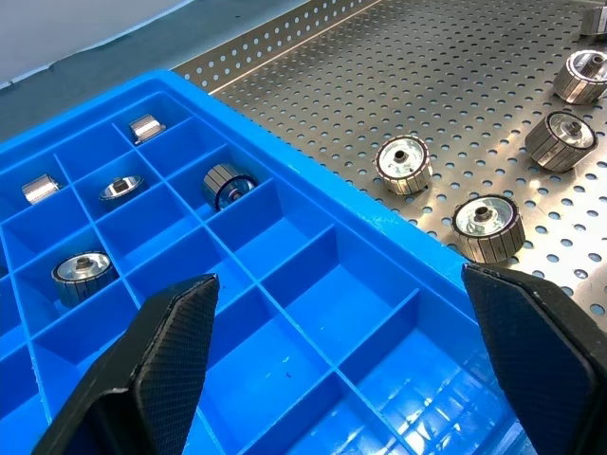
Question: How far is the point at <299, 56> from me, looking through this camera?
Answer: 46.2 cm

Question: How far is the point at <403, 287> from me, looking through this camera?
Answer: 19.1 cm

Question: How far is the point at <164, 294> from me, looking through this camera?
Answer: 8.3 cm

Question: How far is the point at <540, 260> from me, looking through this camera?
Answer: 23.1 cm

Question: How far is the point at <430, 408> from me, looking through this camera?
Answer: 18.1 cm

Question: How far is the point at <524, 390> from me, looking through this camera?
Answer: 7.5 cm

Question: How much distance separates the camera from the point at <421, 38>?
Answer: 43.0 cm

